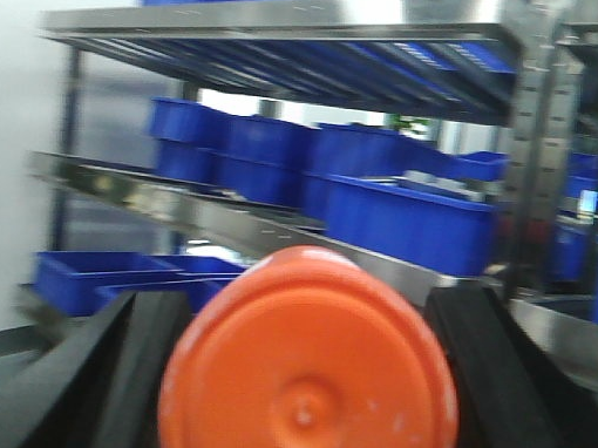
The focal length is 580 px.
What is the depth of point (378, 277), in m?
1.222
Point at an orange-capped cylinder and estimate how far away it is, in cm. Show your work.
Location: (306, 368)
Endpoints: (171, 357), (443, 357)
Span in pixels = 443 - 171 = 272 px
Physical span ≈ 4.2 cm
Distance from the camera = focal length · physical span / span in pixels = 580 · 4.2 / 272 = 9.0 cm
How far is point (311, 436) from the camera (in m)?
0.085
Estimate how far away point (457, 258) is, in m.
1.159
